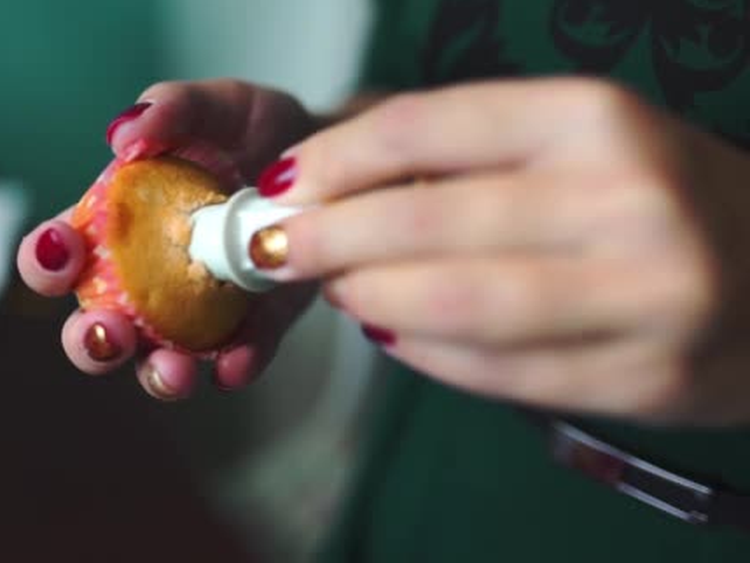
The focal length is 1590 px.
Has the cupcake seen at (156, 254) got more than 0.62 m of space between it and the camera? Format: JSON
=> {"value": false}
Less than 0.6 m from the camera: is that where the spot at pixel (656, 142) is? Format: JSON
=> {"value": true}
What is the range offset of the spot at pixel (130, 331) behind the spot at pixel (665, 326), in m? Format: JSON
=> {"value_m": 0.102}
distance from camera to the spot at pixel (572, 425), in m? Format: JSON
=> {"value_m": 0.500}
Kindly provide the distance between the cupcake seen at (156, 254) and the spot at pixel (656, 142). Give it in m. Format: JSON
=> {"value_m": 0.148}
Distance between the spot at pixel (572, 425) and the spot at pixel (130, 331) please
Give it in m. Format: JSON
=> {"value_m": 0.157}
